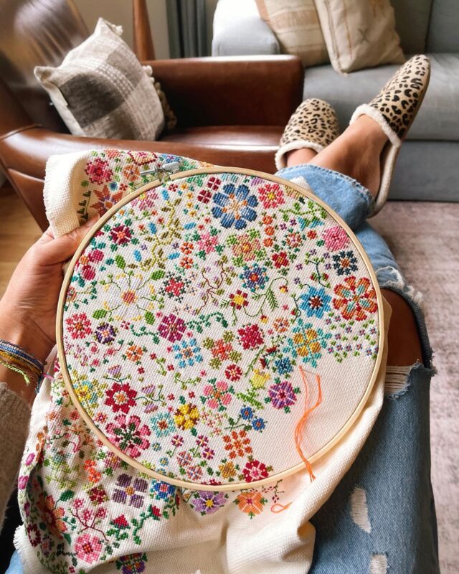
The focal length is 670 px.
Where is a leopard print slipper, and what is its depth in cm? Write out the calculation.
Pixel: (396, 115)
Edge pixels: (372, 215), (414, 56)
Size in pixels = sqrt((414 - 372)^2 + (215 - 56)^2) = 164 px
Physical size ≈ 21.8 cm
Distance = focal length * physical size / size in pixels = 670 * 21.8 / 164 = 89.1 cm
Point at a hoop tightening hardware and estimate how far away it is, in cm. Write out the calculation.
Pixel: (163, 171)
Edge pixels: (140, 174), (179, 166)
Size in pixels = sqrt((179 - 140)^2 + (174 - 166)^2) = 40 px
Physical size ≈ 3.3 cm
Distance = focal length * physical size / size in pixels = 670 * 3.3 / 40 = 55.3 cm
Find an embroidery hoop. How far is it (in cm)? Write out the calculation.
Pixel: (191, 483)
Edge pixels: (182, 486), (248, 170)
Size in pixels = sqrt((248 - 182)^2 + (486 - 170)^2) = 323 px
Physical size ≈ 26.4 cm
Distance = focal length * physical size / size in pixels = 670 * 26.4 / 323 = 54.8 cm
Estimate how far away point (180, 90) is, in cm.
111.5
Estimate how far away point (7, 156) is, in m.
0.843
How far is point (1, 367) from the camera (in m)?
0.590
